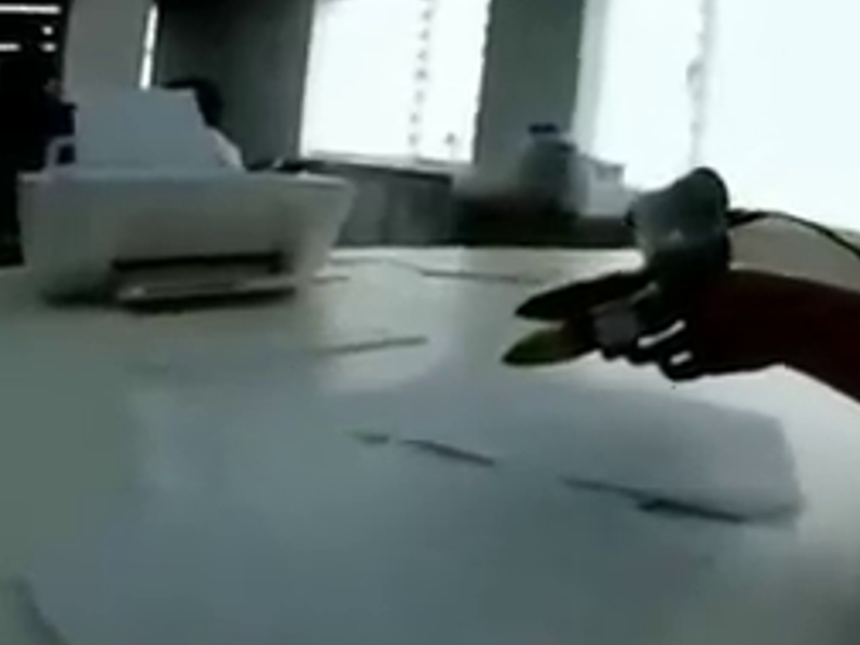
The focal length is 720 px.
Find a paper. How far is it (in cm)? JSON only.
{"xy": [680, 452], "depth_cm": 50.0}
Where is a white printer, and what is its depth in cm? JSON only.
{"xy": [134, 216], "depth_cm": 77.1}
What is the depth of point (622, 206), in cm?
269.6
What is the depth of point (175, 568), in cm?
29.5
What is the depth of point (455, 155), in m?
3.54
